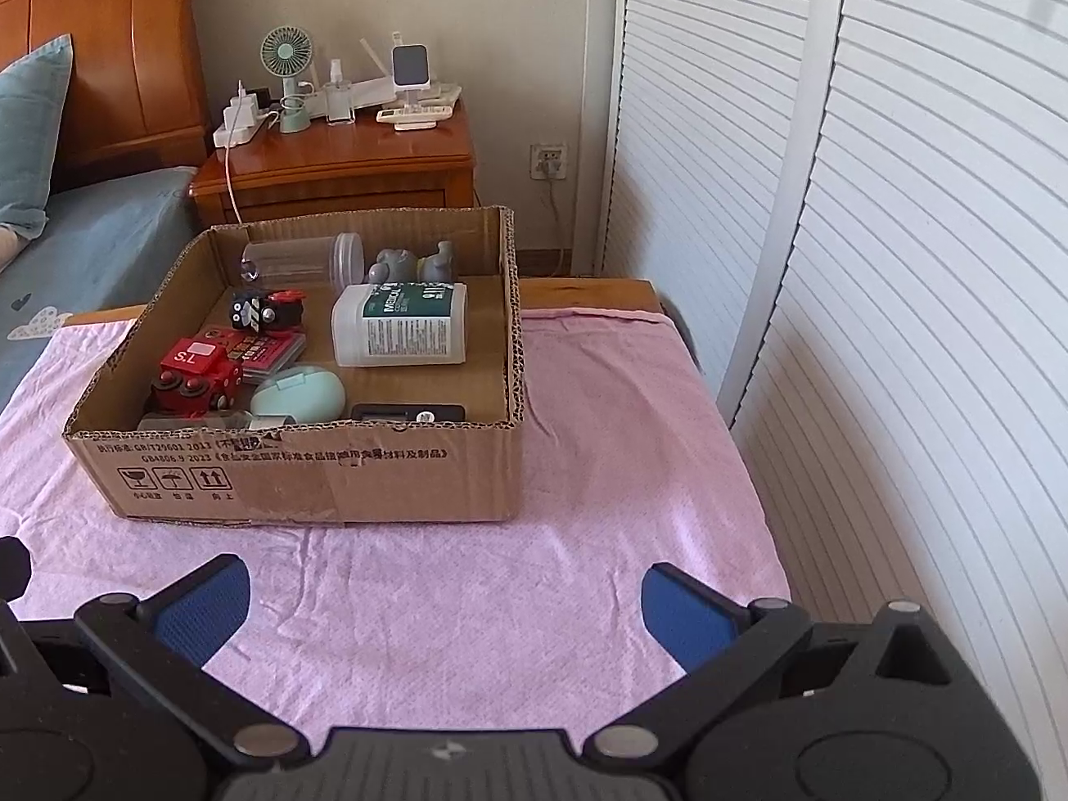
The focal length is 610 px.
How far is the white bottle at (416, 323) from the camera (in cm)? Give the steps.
Physical span: about 8.4 cm
Edges: (331, 327), (465, 322)
Span in pixels = sqrt((465 - 331)^2 + (327 - 322)^2) = 134 px
Distance = focal length * physical span / span in pixels = 610 * 8.4 / 134 = 38.2 cm
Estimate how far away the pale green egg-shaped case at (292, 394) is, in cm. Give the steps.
Physical span: about 5.6 cm
Edges: (254, 394), (344, 394)
Span in pixels = 344 - 254 = 90 px
Distance = focal length * physical span / span in pixels = 610 * 5.6 / 90 = 38.0 cm
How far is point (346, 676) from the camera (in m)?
0.274
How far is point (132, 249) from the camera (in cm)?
79.7
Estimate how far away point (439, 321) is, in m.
0.368
